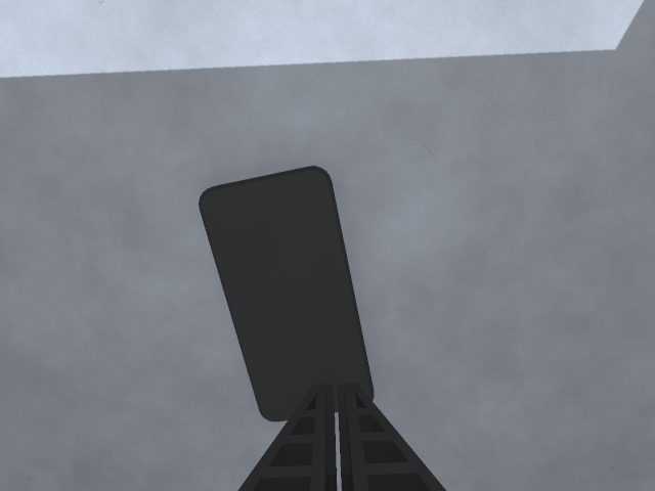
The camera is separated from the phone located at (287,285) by 210 mm.
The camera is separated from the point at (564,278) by 215 mm.
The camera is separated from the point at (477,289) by 217 mm.
